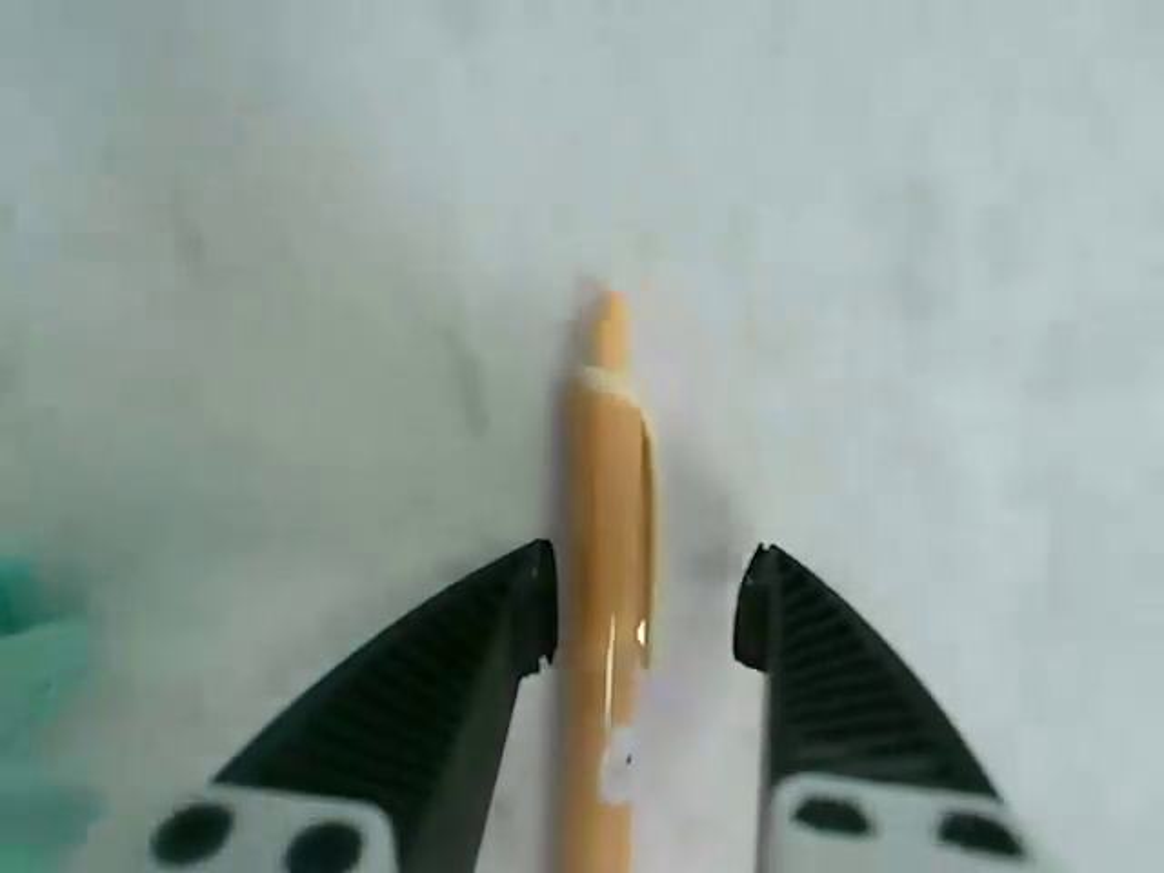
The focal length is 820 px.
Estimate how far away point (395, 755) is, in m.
0.088
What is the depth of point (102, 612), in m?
0.141
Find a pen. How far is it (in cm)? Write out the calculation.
Position in the image: (604, 528)
Edge pixels: (561, 581), (656, 583)
Apparent span = √((656 − 561)² + (583 − 581)²) = 95 px
Actual span ≈ 1.6 cm
Depth = focal length × actual span ÷ apparent span = 820 × 1.6 ÷ 95 = 13.8 cm
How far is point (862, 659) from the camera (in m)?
0.103
